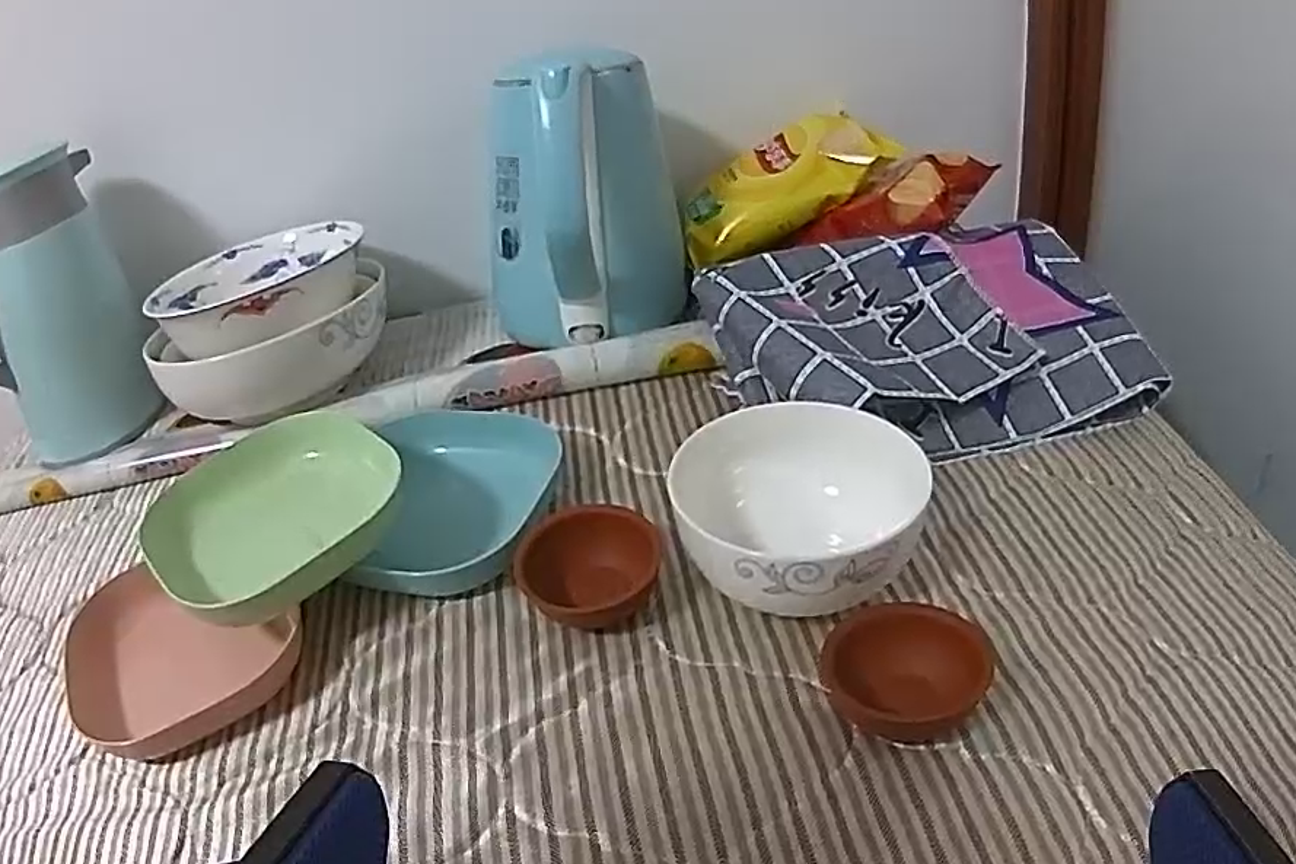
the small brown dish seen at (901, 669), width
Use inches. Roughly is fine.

About 3 in.

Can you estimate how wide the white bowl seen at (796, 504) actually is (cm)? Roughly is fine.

About 12 cm.

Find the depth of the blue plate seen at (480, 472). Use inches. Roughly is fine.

About 20 in.

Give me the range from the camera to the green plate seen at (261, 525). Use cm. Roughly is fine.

About 44 cm.

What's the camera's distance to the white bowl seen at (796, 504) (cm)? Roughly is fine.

About 45 cm.

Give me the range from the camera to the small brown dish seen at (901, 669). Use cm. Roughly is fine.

About 39 cm.

